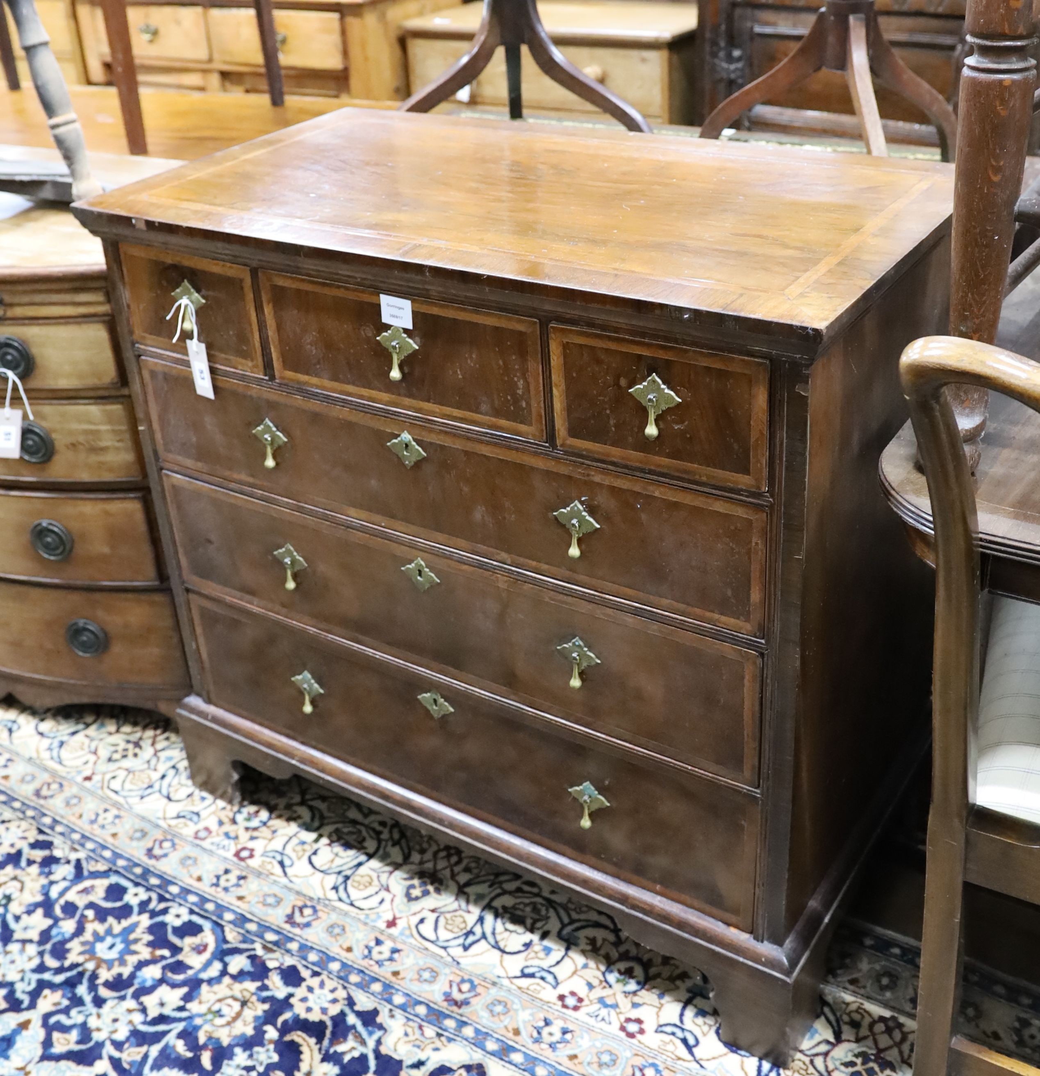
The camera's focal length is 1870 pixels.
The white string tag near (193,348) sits 235.0 cm from the camera.
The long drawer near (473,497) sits 220.5 cm from the camera.
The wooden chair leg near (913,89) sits 295.6 cm from the camera.
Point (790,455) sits 195.5 cm from the camera.
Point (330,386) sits 225.7 cm from the camera.
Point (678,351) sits 196.4 cm from the camera.
